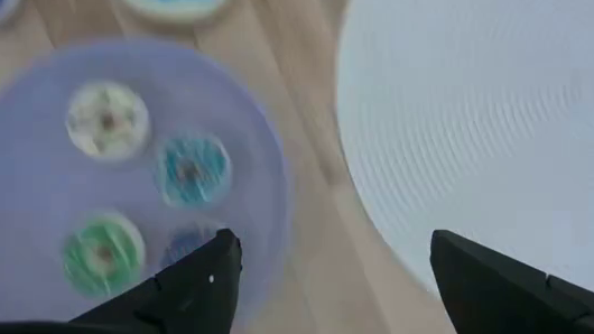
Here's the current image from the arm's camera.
> What distance separates pixel (56,214) from the camera, in centimetres? Tell me briefly.
Its depth is about 23.0 centimeters.
> Say which is more distant from the camera: pixel (294,129) or pixel (204,321). Tell me briefly.
pixel (294,129)
> Is pixel (187,283) at a shallower depth than pixel (144,265)? True or false?
True
> Is pixel (356,256) less than 45 centimeters from the camera? True or false?
True
